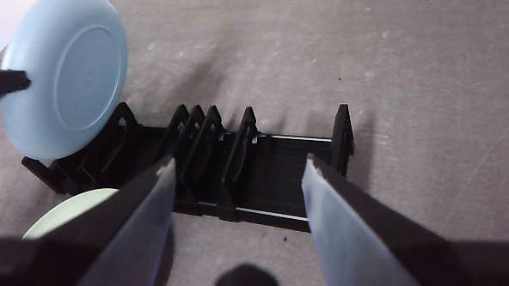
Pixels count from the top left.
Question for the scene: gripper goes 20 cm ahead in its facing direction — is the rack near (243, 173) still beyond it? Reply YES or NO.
YES
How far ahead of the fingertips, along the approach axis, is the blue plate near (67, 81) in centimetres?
26.2 cm
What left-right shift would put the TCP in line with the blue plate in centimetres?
Left: 17.7 cm
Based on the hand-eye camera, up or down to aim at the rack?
Down
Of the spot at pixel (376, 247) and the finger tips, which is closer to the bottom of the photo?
The spot at pixel (376, 247)
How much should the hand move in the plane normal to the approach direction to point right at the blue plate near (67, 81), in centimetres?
Left: 17.7 cm, down: 6.3 cm
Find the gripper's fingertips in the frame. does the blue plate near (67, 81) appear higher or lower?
Higher
